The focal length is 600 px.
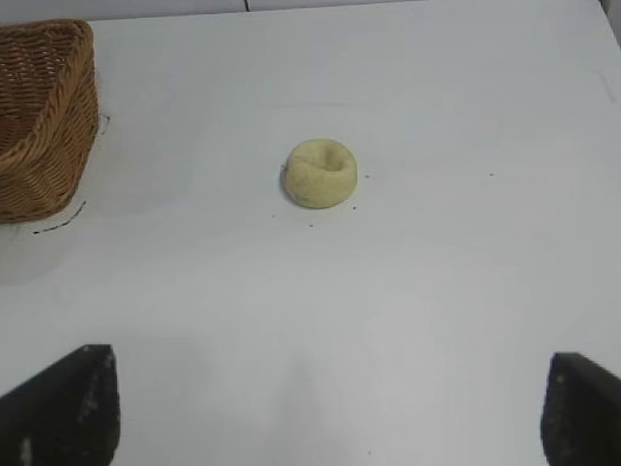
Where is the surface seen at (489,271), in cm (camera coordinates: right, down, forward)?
(12.5, 2.7, 42.2)

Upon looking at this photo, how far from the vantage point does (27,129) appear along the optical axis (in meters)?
0.58

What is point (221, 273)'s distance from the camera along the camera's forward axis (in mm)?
445

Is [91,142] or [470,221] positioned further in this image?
[91,142]

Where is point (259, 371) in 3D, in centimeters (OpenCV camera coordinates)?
(-3.2, 8.8, 38.7)

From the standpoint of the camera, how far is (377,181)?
19.44 inches

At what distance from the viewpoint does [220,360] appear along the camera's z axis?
396 millimetres

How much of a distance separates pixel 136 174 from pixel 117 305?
13.9 cm

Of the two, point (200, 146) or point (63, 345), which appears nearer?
point (63, 345)

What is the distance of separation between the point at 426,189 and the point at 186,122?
0.24 m

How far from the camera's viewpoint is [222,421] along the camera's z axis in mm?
367

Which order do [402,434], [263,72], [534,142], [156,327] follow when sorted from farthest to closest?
[263,72] > [534,142] > [156,327] > [402,434]

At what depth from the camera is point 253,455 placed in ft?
1.15

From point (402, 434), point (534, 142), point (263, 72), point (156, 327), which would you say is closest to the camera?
point (402, 434)

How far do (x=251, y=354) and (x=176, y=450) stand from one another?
73mm

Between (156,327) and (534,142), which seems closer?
(156,327)

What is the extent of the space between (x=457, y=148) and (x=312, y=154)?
12.6cm

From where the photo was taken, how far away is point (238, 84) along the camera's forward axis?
23.83 inches

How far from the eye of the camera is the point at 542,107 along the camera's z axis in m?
0.53

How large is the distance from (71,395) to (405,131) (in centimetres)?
46.1

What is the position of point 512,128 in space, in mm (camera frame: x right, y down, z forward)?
(175, -91, 520)

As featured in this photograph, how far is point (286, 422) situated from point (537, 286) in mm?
191

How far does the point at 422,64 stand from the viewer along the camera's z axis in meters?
0.60
